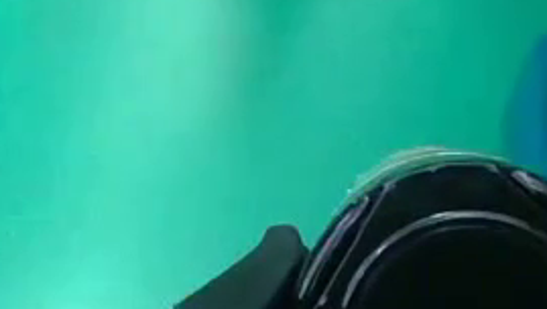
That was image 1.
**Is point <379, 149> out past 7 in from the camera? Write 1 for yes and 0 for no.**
1

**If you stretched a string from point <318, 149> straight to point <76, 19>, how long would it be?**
~6.9 in

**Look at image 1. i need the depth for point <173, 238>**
~15.3 in

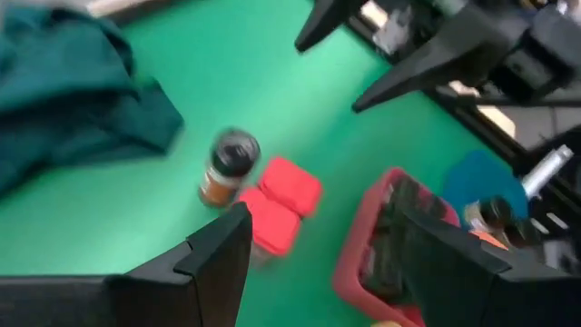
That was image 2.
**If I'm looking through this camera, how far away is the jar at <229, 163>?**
~10.5 in

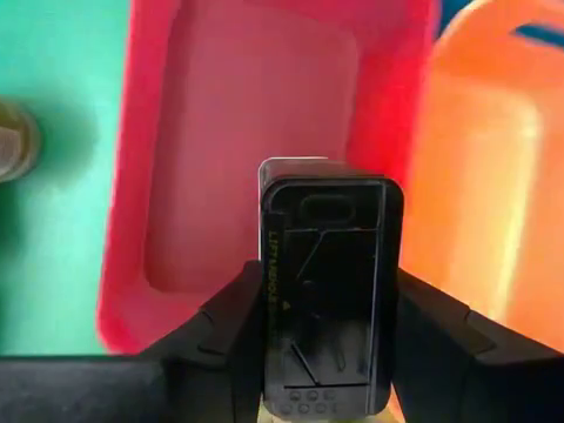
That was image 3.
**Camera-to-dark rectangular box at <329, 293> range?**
~3.3 in

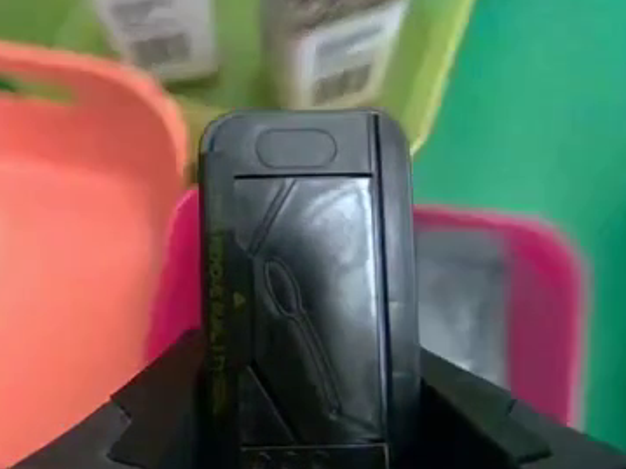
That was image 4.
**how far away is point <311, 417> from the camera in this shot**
~3.1 in

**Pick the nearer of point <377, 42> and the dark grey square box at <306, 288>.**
the dark grey square box at <306, 288>

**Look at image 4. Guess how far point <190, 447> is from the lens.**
~2.9 in

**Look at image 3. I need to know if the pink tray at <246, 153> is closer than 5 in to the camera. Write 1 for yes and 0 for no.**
0

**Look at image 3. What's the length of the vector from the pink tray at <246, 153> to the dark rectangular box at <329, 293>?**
~5.8 in

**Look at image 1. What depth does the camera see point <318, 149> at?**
~16.5 in

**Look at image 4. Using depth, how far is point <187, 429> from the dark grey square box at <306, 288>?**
~1.0 in

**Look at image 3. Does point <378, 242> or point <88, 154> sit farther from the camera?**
point <88, 154>

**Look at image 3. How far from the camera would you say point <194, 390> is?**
~1.7 in

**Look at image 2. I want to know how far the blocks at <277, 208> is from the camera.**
~11.5 in

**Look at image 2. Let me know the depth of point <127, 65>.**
~13.7 in

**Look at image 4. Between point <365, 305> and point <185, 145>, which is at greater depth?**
point <185, 145>

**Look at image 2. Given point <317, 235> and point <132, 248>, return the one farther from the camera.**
point <317, 235>

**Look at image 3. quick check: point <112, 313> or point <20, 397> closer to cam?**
point <20, 397>

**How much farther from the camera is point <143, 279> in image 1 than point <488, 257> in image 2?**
12.4 in

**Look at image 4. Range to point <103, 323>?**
~9.1 in

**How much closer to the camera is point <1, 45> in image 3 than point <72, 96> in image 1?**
9.2 in

